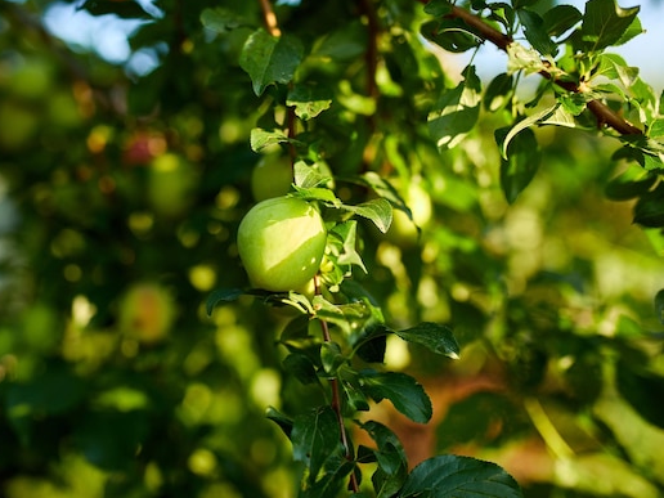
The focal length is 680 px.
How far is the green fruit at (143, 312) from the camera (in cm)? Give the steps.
Opposite edges: (147, 282), (147, 343)
Physical span ≈ 9.2 cm
Apparent span = 343 − 282 = 61 px
Distance = focal length × physical span / apparent span = 680 × 9.2 / 61 = 102.6 cm
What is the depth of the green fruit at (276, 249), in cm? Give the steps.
Opposite edges: (282, 196), (281, 292)
Physical span ≈ 7.6 cm
Apparent span = √((282 − 281)² + (292 − 196)²) = 96 px
Distance = focal length × physical span / apparent span = 680 × 7.6 / 96 = 53.8 cm
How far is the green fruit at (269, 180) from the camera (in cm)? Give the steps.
Opposite edges: (271, 153), (271, 198)
Physical span ≈ 4.6 cm
Apparent span = 198 − 153 = 45 px
Distance = focal length × physical span / apparent span = 680 × 4.6 / 45 = 69.5 cm
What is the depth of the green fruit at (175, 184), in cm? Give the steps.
Opposite edges: (171, 153), (171, 217)
Physical span ≈ 10.3 cm
Apparent span = 217 − 153 = 64 px
Distance = focal length × physical span / apparent span = 680 × 10.3 / 64 = 109.4 cm
